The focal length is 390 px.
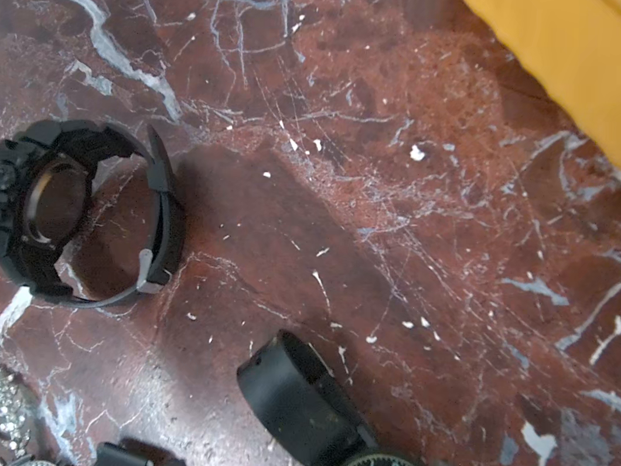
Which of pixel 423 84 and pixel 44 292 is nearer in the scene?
pixel 44 292

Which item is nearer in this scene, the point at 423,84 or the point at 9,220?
the point at 9,220

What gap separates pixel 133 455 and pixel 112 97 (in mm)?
162

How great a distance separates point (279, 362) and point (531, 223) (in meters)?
0.105

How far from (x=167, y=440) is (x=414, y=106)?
16.5 cm

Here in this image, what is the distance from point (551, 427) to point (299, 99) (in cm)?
15.5

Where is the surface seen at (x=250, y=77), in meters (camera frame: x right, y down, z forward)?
(-0.029, -0.069, 0.194)

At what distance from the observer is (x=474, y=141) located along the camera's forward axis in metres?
0.163

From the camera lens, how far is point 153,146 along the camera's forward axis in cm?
16.4

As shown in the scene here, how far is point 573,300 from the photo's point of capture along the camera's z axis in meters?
0.140

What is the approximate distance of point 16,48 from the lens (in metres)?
0.234

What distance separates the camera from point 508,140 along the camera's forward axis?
16.0 centimetres

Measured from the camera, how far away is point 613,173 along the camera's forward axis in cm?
14.9

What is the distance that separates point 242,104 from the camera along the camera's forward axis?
19.1 cm

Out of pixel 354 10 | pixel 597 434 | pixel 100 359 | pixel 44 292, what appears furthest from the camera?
pixel 354 10

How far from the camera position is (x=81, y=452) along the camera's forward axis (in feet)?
0.530

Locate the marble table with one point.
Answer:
(361, 171)

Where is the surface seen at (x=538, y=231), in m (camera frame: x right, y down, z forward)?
(0.085, 0.000, 0.149)
